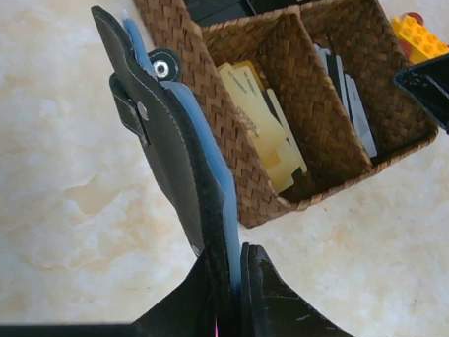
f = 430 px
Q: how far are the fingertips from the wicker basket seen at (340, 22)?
~0.354 meters.
